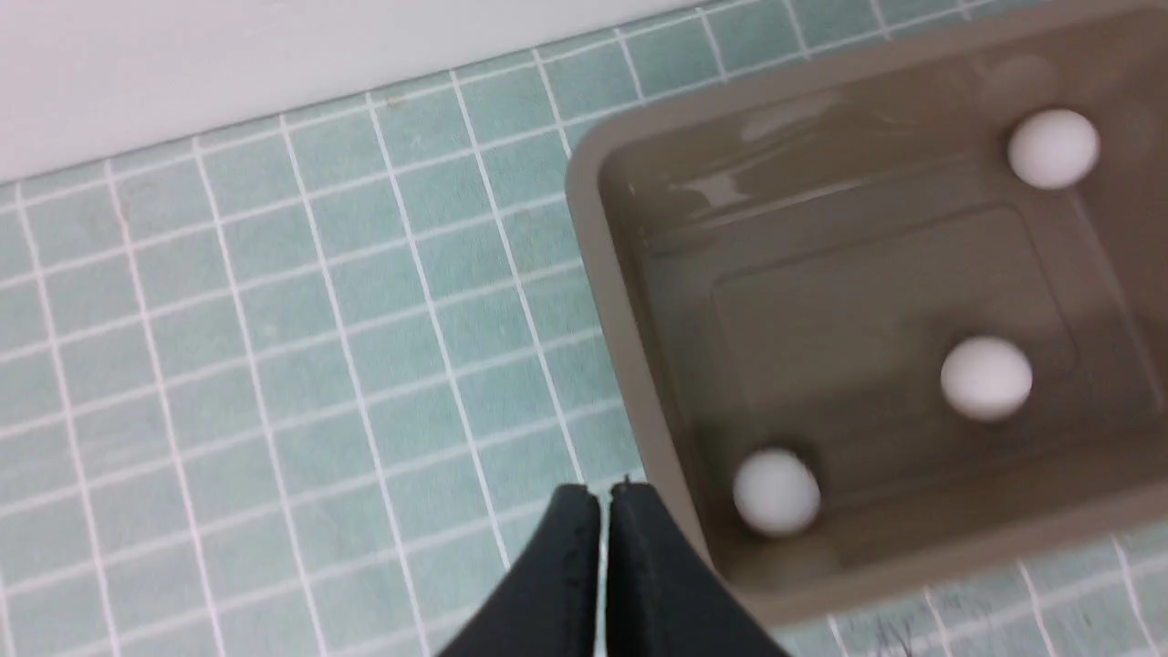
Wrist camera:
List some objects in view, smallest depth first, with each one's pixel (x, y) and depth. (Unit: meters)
1. white ball: [775, 492], 0.376 m
2. white ball: [985, 379], 0.381 m
3. white ball: [1050, 149], 0.408 m
4. brown plastic bin: [794, 257], 0.432 m

